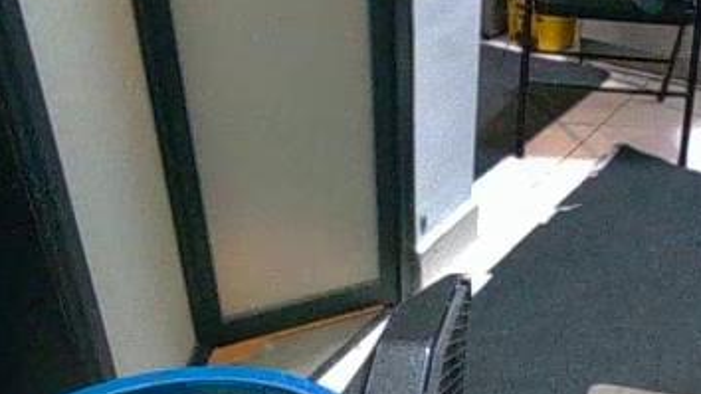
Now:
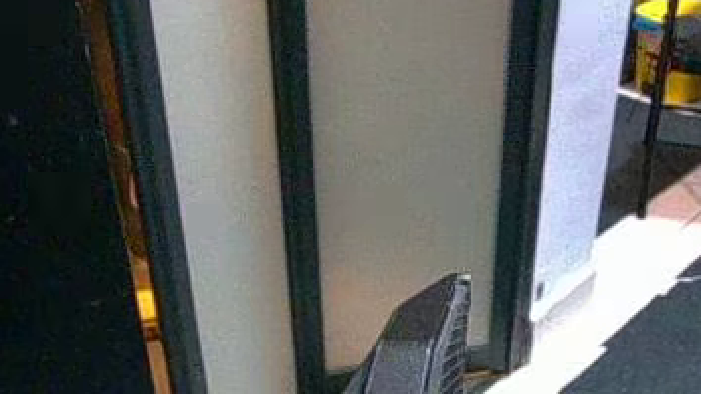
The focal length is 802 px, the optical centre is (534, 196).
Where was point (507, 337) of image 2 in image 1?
[397, 272]
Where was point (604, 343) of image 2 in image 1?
[491, 270]
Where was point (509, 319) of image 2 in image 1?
[397, 256]
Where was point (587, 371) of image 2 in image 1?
[475, 295]
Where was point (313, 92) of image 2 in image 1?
[182, 44]
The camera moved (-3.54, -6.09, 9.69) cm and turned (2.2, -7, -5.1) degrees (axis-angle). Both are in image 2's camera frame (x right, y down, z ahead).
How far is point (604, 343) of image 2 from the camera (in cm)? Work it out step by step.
Match in image 1: (491, 270)
Lens distortion: small
With the camera's turn undone = (491, 270) rotated by (-2.2, 7, 5.1) degrees = (581, 301)
Shift in y = 301 - 343 = -42 px
Pixels from centre = 301 - 196 = 105 px
Depth = (focal length * move down - pixels from centre * move ahead) / shift = (802 * (-6.09) - 105 * 9.69) / (-42) = (-4884.18 - 1017.45) / (-42) = -5901.63 / (-42) = 140.5 cm
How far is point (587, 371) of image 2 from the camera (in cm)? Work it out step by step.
Match in image 1: (475, 295)
Lens distortion: small
With the camera's turn undone = (475, 295) rotated by (-2.2, 7, 5.1) degrees = (563, 325)
Shift in y = 325 - 371 = -46 px
Pixels from centre = 325 - 196 = 129 px
Depth = (focal length * move down - pixels from centre * move ahead) / shift = (802 * (-6.09) - 129 * 9.69) / (-46) = (-4884.18 - 1250.01) / (-46) = -6134.19 / (-46) = 133.4 cm
